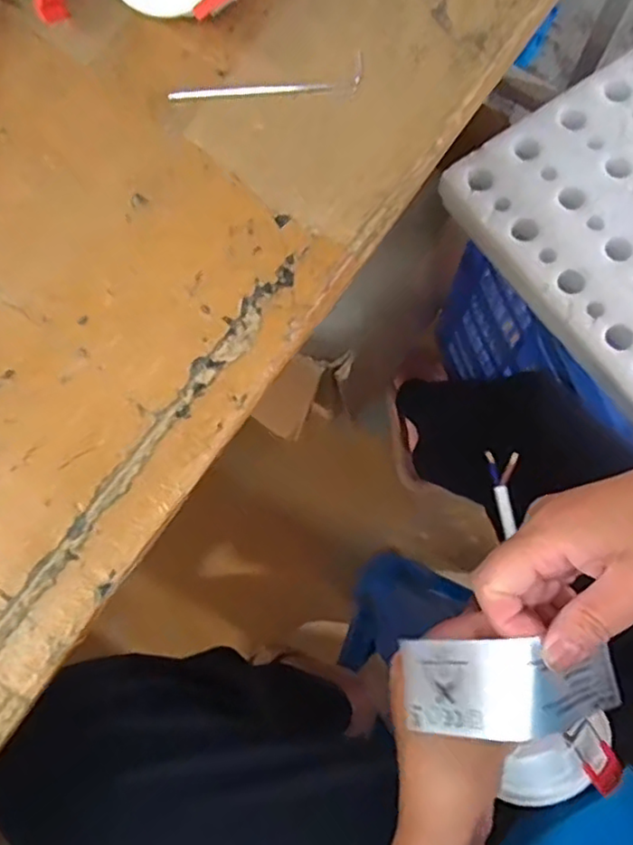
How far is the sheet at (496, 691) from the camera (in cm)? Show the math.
Endpoints: (404, 692), (619, 689)
Actual span: about 9.6 cm
Span in the image = sqrt((619 - 404)^2 + (692 - 689)^2) = 215 px
Focal length: about 630 px
Distance from the camera = focal length * actual span / span in the image = 630 * 9.6 / 215 = 28.1 cm
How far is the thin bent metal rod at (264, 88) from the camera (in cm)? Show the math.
Endpoints: (169, 101), (362, 60)
Actual span: about 8.8 cm
Span in the image = sqrt((362 - 169)^2 + (101 - 60)^2) = 197 px
Distance from the camera = focal length * actual span / span in the image = 630 * 8.8 / 197 = 28.1 cm
